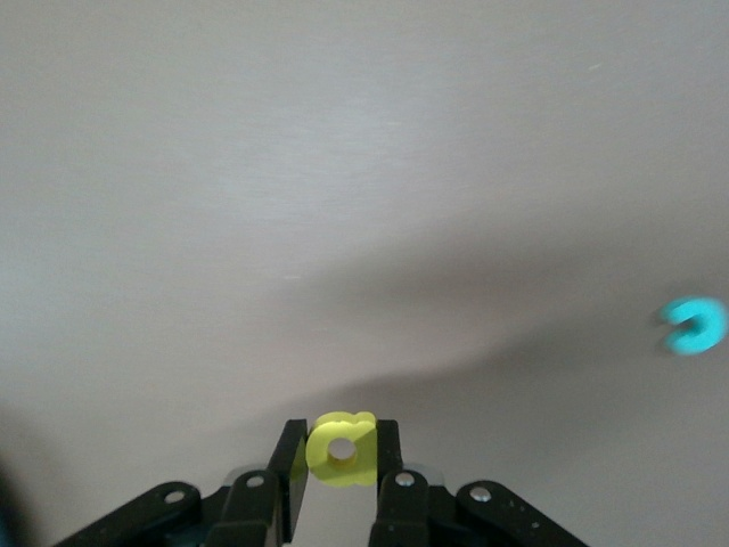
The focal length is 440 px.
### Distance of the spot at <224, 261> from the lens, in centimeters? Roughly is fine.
22

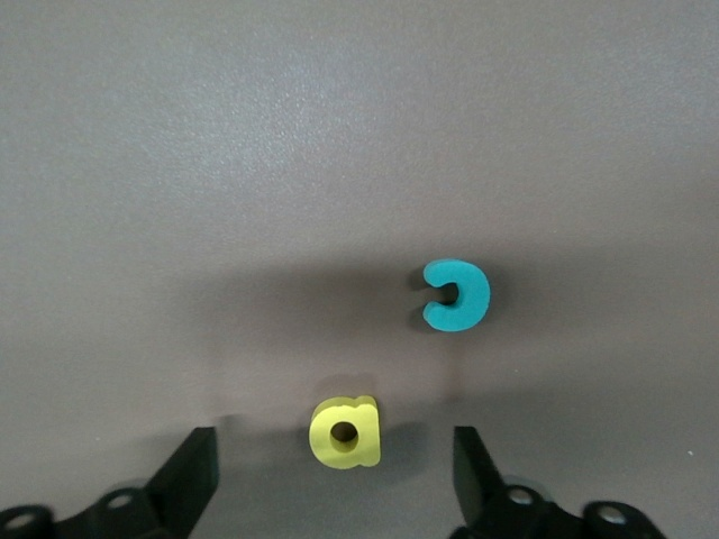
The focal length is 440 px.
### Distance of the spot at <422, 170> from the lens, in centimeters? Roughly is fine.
15

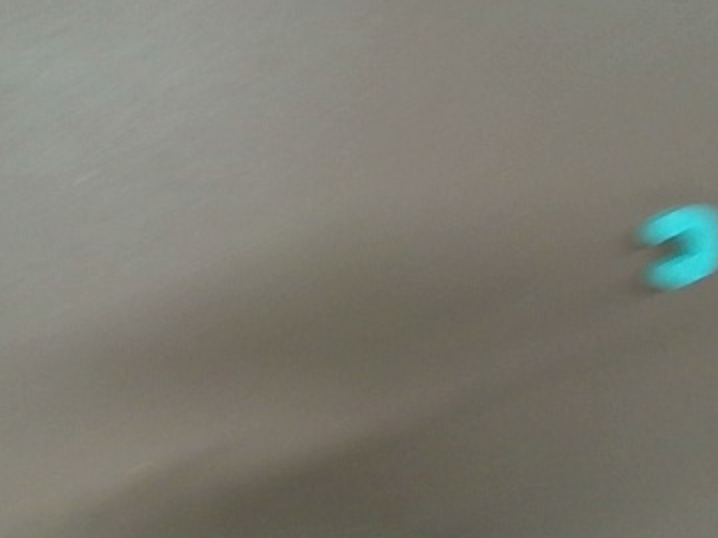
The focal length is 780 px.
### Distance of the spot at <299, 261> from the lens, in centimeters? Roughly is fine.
24

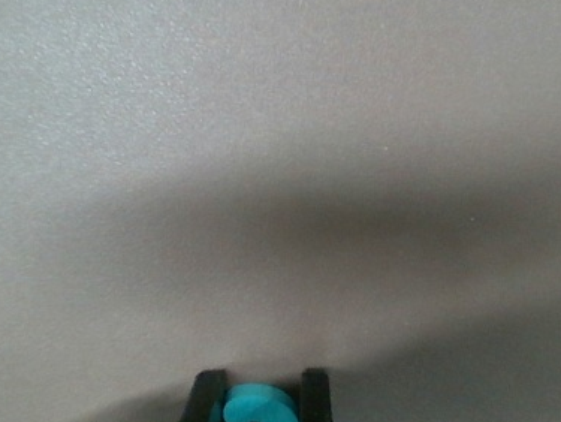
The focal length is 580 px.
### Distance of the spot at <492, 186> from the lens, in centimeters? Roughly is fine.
15

